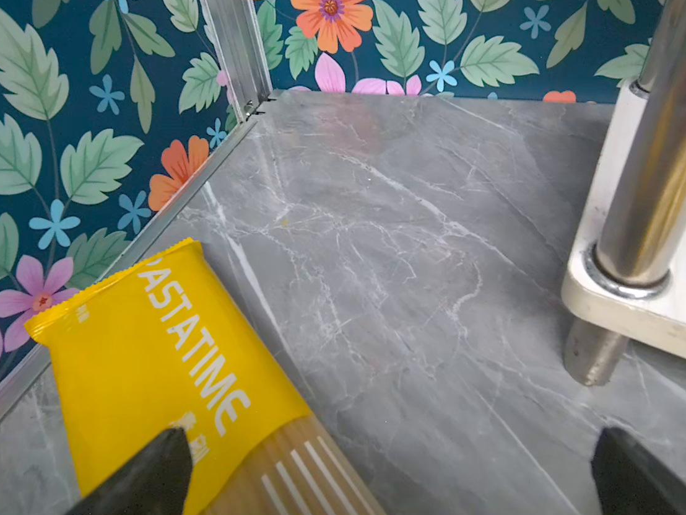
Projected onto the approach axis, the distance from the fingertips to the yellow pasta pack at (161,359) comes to 3.3 inches.
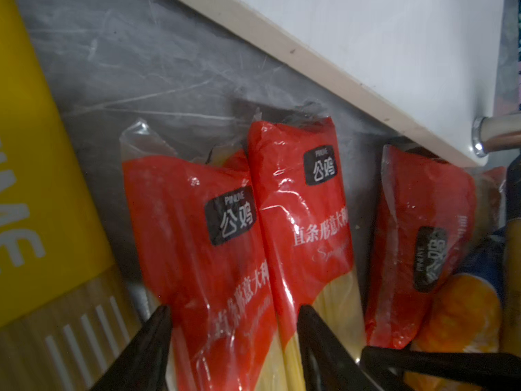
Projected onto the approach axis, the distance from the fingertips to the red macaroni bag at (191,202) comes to 0.8 inches.
